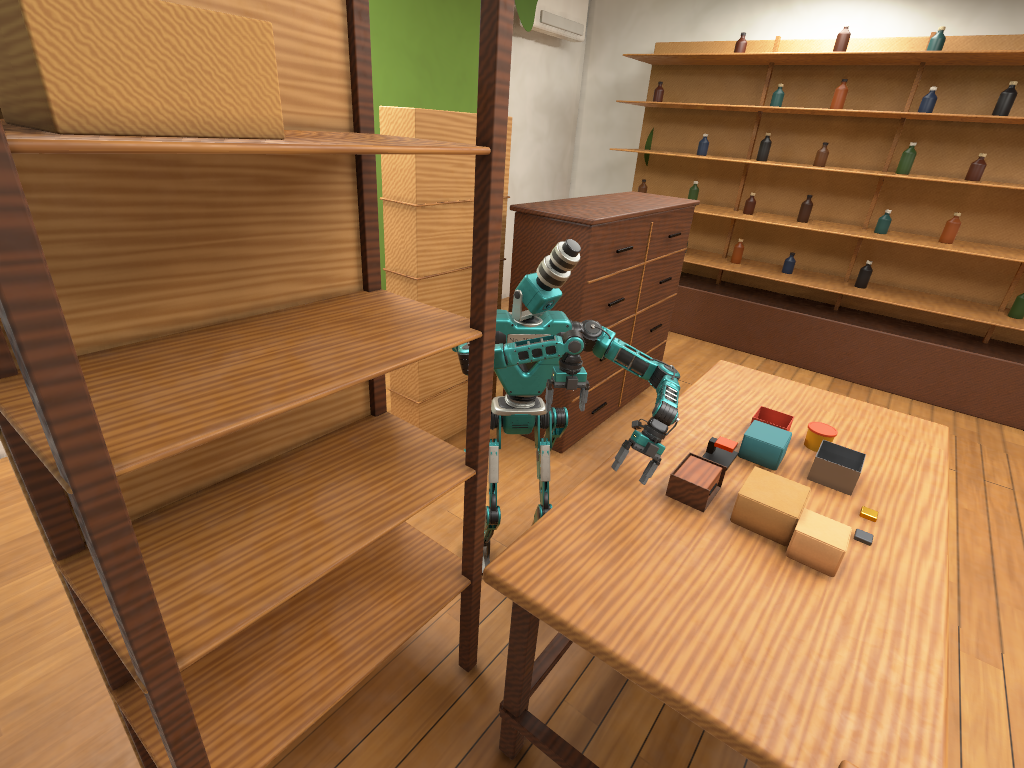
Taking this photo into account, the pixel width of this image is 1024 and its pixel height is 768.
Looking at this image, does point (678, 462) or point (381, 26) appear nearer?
point (678, 462)

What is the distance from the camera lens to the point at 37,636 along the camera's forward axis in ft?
6.228

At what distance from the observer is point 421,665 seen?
1.898 m

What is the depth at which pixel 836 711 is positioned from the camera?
3.389 feet

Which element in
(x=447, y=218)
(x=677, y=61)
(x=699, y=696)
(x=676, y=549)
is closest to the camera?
(x=699, y=696)

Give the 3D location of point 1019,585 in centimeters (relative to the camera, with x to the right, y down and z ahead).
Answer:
(236.7, 94.0, 245.6)

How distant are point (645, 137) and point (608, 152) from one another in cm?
58.5

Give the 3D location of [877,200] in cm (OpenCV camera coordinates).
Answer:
(303.7, -152.5, 437.5)

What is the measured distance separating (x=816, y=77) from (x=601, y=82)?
2.148m

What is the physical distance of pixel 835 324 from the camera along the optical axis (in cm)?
438.1

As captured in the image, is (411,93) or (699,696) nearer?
(699,696)

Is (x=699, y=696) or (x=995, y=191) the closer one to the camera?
(x=699, y=696)

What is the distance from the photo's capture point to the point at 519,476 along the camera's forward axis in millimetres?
2954

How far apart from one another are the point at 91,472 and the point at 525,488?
7.517ft

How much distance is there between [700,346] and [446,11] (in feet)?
11.469

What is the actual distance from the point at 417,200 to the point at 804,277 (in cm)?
366.3

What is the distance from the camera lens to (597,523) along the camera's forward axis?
1.479 meters

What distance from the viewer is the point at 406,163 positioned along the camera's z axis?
2.413 meters

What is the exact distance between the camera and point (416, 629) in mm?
1516

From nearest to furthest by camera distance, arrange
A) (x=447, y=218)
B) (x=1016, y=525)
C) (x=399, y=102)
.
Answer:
(x=447, y=218) → (x=1016, y=525) → (x=399, y=102)

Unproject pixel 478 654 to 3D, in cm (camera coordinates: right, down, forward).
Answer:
(-12.4, 100.3, 195.2)

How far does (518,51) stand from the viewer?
191.85 inches

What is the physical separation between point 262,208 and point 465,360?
633 mm
